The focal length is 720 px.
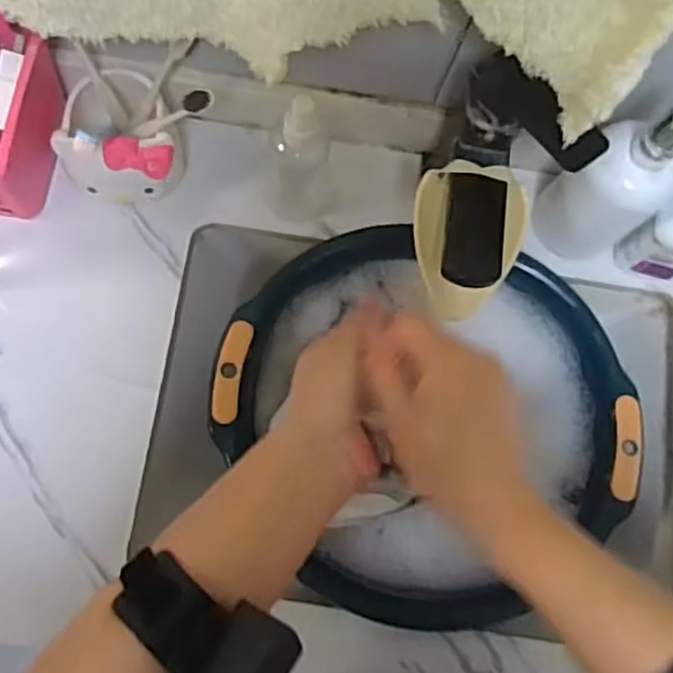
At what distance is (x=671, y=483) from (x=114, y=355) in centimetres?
48.7

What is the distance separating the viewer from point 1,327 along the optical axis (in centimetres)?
59.1

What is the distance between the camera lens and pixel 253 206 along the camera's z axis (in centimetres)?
62.9

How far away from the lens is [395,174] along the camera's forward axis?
2.155 ft

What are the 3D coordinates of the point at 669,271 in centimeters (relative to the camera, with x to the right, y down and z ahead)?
(28.2, -5.9, 63.0)

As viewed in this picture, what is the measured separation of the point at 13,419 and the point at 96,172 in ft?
0.704

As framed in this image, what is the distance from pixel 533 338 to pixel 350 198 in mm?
209

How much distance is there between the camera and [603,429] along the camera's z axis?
2.047 feet

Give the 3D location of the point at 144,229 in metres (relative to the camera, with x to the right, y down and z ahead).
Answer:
(-0.171, -0.097, 0.616)

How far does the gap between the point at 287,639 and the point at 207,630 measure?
39 mm

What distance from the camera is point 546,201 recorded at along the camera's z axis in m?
0.640

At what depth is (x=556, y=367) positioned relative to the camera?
2.155 feet

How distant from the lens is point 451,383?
384 millimetres

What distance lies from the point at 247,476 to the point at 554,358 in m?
0.370

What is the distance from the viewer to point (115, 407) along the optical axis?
1.931ft

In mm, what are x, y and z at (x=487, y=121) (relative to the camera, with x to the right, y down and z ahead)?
(105, -155, 504)

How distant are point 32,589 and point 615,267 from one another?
22.07 inches

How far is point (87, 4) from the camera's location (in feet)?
1.462
